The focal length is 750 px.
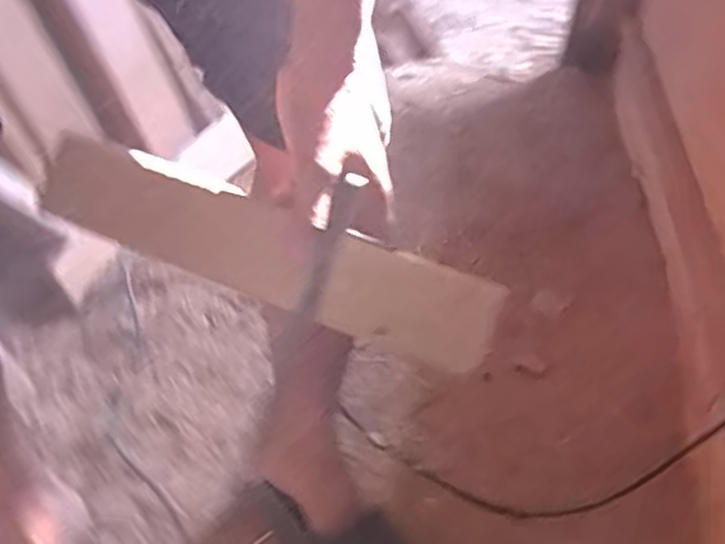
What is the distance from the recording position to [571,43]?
1890mm

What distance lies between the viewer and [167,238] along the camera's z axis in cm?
51.1

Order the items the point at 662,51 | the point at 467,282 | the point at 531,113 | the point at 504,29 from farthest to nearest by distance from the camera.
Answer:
the point at 504,29, the point at 531,113, the point at 662,51, the point at 467,282

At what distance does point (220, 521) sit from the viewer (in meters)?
0.88

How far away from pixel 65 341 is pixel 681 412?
0.86 metres

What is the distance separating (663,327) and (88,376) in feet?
2.71

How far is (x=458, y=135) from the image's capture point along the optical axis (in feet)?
6.07

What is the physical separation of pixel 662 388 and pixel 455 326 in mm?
635

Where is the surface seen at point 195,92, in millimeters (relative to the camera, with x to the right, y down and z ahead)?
(-335, -361, 1496)

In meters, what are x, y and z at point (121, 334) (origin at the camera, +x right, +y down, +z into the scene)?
(-0.350, 0.091, 1.082)

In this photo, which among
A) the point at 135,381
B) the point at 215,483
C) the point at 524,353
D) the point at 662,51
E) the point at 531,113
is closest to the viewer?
the point at 215,483

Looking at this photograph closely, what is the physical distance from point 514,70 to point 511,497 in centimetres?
142.3

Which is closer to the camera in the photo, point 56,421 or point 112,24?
point 56,421

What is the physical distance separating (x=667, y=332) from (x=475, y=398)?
296 millimetres

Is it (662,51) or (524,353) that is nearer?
(524,353)

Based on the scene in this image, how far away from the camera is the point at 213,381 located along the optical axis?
3.423 feet

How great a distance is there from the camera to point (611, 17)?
5.824 ft

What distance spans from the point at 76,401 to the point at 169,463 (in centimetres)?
17.4

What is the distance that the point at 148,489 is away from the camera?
0.89 meters

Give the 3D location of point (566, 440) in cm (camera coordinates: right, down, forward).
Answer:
(26.9, 22.2, 98.3)

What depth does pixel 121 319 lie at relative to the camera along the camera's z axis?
42.99 inches

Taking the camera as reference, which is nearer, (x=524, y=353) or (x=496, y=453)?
(x=496, y=453)

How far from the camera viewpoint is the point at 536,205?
65.11 inches
